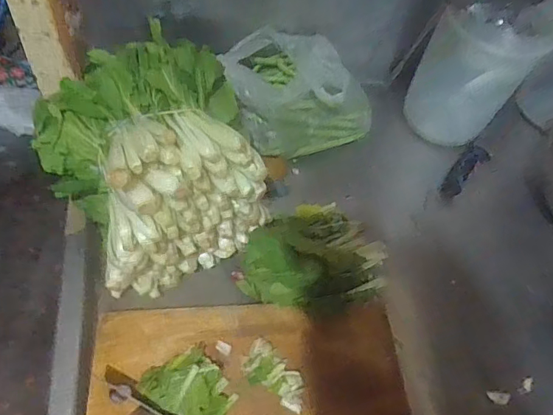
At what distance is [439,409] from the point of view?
552 millimetres

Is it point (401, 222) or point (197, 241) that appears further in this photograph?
point (401, 222)

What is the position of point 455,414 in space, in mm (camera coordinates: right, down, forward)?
(213, 246, 543)

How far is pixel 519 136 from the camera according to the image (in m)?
0.771

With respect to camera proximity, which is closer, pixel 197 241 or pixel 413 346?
pixel 197 241

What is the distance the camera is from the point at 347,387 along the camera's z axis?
495mm

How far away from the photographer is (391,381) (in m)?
0.503

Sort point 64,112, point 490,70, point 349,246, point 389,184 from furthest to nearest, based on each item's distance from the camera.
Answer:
point 389,184, point 490,70, point 349,246, point 64,112

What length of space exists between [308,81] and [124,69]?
0.260m

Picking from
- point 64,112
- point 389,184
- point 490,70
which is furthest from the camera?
point 389,184

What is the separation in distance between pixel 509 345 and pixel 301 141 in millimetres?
389

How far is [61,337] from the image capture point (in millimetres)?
492

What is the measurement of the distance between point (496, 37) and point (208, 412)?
574mm

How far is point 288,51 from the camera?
2.267ft

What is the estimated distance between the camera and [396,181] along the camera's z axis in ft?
2.470

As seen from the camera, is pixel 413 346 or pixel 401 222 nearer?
pixel 413 346

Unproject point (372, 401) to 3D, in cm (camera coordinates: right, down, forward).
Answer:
(10.3, 20.9, 49.0)

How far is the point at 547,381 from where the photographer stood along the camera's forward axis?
571 mm

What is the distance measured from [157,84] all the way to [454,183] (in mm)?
487

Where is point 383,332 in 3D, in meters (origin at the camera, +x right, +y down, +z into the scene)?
(0.128, 0.150, 0.544)

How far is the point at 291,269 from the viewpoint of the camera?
1.766 feet

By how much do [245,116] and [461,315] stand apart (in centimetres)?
41.0

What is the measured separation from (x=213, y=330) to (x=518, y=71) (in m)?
0.574
